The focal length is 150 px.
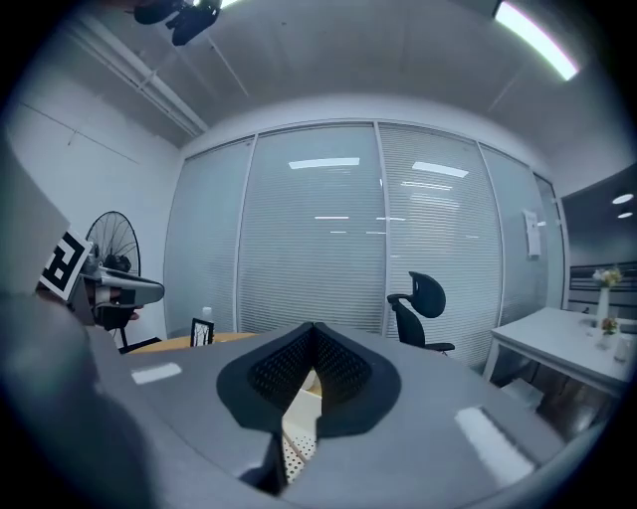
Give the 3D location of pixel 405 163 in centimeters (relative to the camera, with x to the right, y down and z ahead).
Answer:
(64.9, -65.3, 91.6)

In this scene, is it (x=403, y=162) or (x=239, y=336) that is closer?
(x=239, y=336)

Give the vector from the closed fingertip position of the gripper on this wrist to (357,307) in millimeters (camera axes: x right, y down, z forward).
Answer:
(264, 295, 793)

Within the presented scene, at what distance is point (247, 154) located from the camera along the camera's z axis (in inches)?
45.59

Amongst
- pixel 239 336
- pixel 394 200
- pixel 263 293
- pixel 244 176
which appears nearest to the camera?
pixel 239 336

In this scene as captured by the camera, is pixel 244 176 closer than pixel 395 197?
No

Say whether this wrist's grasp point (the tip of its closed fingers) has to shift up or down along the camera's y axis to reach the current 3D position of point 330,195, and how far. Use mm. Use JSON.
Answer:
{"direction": "up", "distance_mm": 446}

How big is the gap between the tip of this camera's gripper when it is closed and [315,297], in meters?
0.878

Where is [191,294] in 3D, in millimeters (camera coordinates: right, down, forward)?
(-1146, 388, 1120)

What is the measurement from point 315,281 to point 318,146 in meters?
1.032

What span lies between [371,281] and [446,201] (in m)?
0.795

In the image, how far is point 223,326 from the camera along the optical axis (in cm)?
103.3

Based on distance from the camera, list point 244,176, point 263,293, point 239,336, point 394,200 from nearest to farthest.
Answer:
point 239,336 < point 394,200 < point 263,293 < point 244,176

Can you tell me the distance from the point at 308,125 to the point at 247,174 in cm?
67.3

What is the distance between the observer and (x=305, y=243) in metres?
0.994

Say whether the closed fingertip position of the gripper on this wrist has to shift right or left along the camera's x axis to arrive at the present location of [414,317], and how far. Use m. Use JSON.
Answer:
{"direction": "right", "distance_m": 0.328}

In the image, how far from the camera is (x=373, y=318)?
876mm

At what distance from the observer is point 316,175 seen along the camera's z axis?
1025 millimetres

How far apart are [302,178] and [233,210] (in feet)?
1.999

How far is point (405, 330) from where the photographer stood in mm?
484

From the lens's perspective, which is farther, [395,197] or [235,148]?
[235,148]

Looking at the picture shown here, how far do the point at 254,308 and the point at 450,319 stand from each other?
1.379m

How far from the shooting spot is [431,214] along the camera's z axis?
857mm

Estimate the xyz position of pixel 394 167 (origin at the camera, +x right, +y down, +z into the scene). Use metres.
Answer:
(0.557, -0.611, 0.927)

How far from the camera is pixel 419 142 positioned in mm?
910

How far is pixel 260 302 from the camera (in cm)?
101.2

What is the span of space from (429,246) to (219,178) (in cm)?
179.8
